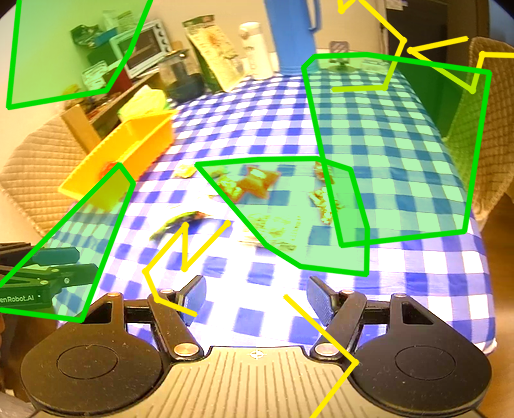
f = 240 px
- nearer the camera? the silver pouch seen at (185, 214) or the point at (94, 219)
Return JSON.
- {"estimate": "silver pouch seen at (185, 214)"}
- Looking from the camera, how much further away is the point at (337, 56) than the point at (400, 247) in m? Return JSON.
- {"estimate_m": 0.31}
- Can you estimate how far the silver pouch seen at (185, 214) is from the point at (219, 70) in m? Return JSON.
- {"estimate_m": 0.51}
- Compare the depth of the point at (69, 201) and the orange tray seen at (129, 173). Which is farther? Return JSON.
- {"estimate": "point at (69, 201)"}
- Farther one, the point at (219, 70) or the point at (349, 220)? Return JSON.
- {"estimate": "point at (219, 70)"}
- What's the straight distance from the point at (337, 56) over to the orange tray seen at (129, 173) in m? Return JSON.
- {"estimate_m": 0.62}
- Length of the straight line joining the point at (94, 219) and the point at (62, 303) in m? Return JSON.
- {"estimate_m": 0.18}
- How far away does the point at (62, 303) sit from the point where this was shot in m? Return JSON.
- {"estimate_m": 0.29}
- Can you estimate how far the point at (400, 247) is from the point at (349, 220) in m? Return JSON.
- {"estimate_m": 0.07}
